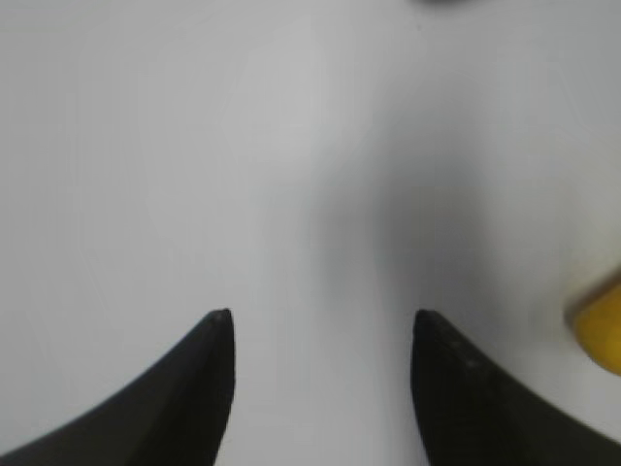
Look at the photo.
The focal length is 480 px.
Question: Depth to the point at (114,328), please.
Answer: 11.8 in

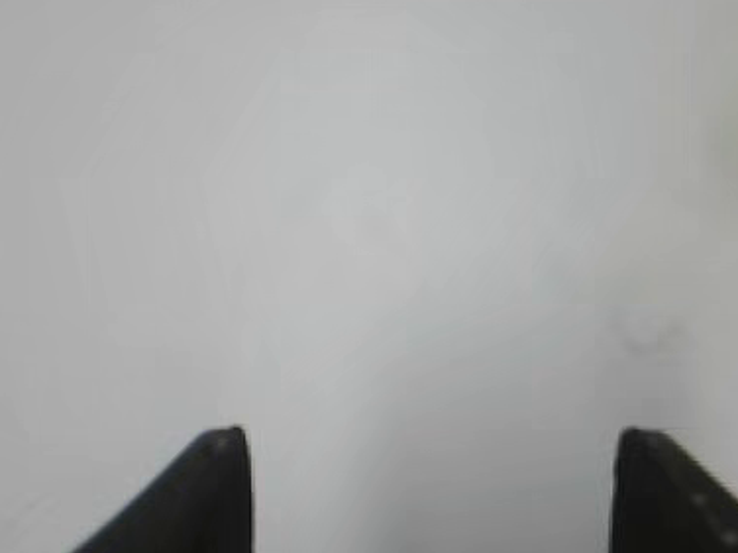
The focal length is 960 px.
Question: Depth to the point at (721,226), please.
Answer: 11.6 in

